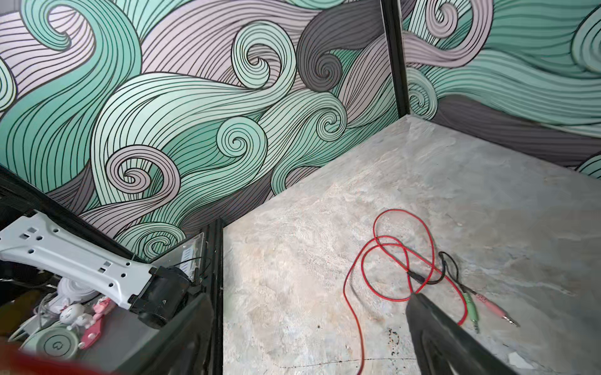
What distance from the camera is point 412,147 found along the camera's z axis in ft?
1.951

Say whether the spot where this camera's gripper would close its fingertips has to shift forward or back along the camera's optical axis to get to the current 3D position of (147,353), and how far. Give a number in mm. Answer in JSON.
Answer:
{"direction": "back", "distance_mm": 34}

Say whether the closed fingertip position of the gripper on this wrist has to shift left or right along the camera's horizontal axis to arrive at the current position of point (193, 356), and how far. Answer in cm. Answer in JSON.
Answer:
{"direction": "left", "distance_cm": 4.1}

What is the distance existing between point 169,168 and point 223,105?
23.3 centimetres

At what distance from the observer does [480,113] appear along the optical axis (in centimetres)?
51.3

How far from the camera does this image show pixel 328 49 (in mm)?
599

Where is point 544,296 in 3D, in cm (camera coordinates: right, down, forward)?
(31.1, 13.9, 27.9)

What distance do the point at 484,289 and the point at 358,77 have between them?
0.588m

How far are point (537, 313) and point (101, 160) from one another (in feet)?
2.958

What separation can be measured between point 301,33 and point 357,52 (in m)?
0.174

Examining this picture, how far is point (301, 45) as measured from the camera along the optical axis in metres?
0.573

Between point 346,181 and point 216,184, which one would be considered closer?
point 346,181

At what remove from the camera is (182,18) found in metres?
0.473

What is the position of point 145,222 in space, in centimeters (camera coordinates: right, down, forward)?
(-50.9, 10.9, 65.5)

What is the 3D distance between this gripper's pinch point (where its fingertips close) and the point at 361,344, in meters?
0.300

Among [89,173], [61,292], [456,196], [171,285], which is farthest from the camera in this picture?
[61,292]

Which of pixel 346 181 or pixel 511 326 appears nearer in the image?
pixel 511 326

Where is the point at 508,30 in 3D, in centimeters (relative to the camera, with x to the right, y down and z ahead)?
(36.8, -26.8, 39.1)

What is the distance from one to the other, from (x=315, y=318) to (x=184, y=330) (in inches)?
14.09

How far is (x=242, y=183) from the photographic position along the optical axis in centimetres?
70.2

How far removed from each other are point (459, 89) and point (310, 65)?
1.294ft

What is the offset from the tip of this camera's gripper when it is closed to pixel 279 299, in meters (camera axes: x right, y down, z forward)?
(-0.059, 0.169, 0.334)

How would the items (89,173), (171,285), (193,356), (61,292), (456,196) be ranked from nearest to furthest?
(193,356) < (171,285) < (456,196) < (89,173) < (61,292)

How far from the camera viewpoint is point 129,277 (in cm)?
35.9

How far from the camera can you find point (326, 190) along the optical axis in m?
0.609

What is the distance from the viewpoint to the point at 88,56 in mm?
451
